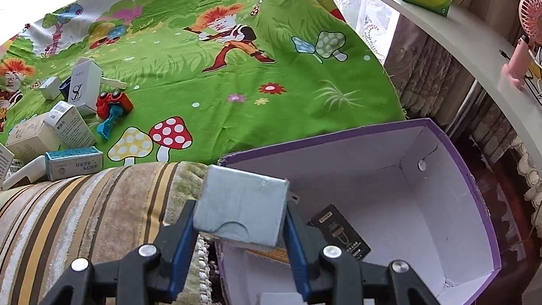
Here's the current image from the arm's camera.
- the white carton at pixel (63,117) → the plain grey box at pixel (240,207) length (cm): 24.9
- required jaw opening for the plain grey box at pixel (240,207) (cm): 4.0
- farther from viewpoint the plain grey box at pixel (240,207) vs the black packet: black packet
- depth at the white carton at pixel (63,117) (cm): 22.2
